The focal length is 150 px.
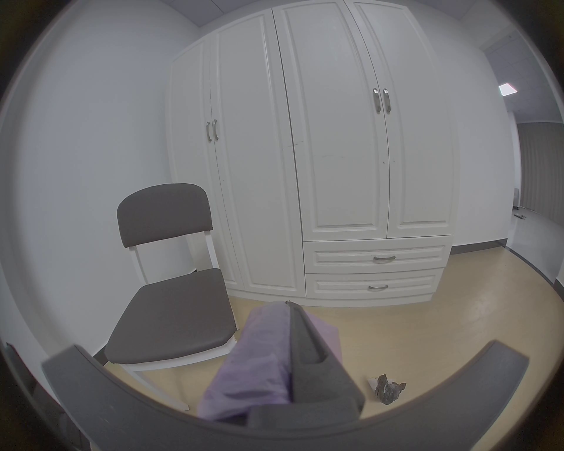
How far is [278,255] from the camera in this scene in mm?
790

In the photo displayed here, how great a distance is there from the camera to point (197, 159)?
73.5 centimetres

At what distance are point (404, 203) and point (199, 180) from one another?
103.3 centimetres

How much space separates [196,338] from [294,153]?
70.6 centimetres

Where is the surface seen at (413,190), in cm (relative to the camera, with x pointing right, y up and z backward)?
(56.9, 15.1, -52.1)

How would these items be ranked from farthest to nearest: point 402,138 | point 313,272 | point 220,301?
point 313,272
point 402,138
point 220,301

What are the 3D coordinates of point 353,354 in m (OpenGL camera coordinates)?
(0.319, -0.577, -0.515)

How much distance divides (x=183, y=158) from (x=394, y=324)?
4.905 ft

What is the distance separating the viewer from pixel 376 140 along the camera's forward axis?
50.7 cm

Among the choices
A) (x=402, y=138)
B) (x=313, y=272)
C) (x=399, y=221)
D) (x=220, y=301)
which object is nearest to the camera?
(x=220, y=301)

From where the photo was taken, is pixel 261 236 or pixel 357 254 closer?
pixel 357 254

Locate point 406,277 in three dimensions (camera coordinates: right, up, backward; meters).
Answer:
(0.654, -0.272, -0.637)

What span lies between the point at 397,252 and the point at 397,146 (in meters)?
0.48

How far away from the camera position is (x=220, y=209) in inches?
31.29

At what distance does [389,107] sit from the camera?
441 millimetres

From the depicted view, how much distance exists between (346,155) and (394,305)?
87.5 cm

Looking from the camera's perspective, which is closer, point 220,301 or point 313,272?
point 220,301

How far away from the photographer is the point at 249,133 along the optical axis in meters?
0.63

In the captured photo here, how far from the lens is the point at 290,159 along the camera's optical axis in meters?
0.62

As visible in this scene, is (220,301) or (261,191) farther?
(261,191)

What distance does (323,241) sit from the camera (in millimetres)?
698

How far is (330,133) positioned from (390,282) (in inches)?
30.72

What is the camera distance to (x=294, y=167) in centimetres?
63.1
